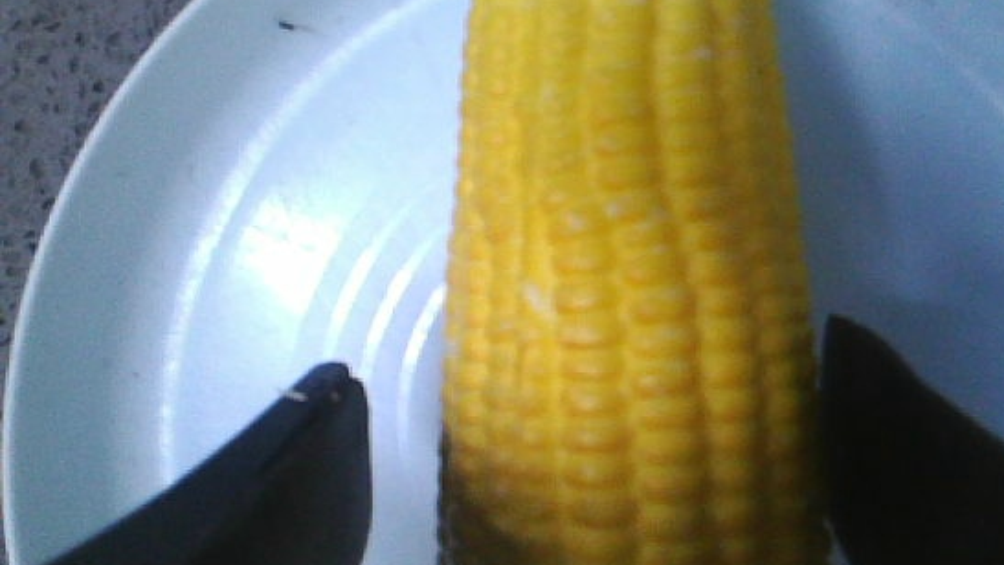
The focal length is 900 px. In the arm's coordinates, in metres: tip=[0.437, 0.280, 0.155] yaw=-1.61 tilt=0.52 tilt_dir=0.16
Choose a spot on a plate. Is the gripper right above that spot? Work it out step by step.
Plate: pixel (246, 232)
Spot straight below the gripper: (604, 422)
Offset right in the picture ≈ -0.061 m
Offset up in the picture ≈ 0.029 m
Picture right, in the arm's axes = (cos(yaw), sin(yaw)) = (cos(-1.61), sin(-1.61)) = (-0.039, -0.999)
Picture up, in the arm's axes = (-sin(yaw), cos(yaw)) = (0.999, -0.039)
Move = offset right * picture right + offset up * picture up = -0.061 * (-0.039, -0.999) + 0.029 * (0.999, -0.039) = (0.031, 0.060) m
Target = tip + move = (0.437, 0.280) + (0.031, 0.060) = (0.468, 0.340) m
Length of the move = sqrt(0.031^2 + 0.060^2) = 0.068 m
Lined up (within 0.02 m)? 0.068 >= 0.02, so no
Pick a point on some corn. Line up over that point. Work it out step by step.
Corn: pixel (630, 490)
Spot straight below the gripper: (604, 422)
Offset right in the picture ≈ 0.005 m
Offset up in the picture ≈ -0.005 m
Picture right, in the arm's axes = (cos(yaw), sin(yaw)) = (cos(-1.61), sin(-1.61)) = (-0.039, -0.999)
Picture up, in the arm's axes = (-sin(yaw), cos(yaw)) = (0.999, -0.039)
Move = offset right * picture right + offset up * picture up = 0.005 * (-0.039, -0.999) + (-0.005) * (0.999, -0.039) = (-0.005, -0.005) m
Target = tip + move = (0.437, 0.280) + (-0.005, -0.005) = (0.432, 0.275) m
Length of the move = sqrt((-0.005)^2 + (-0.005)^2) = 0.007 m
Already lined up (within 0.02 m)? 0.007 < 0.02, so yes
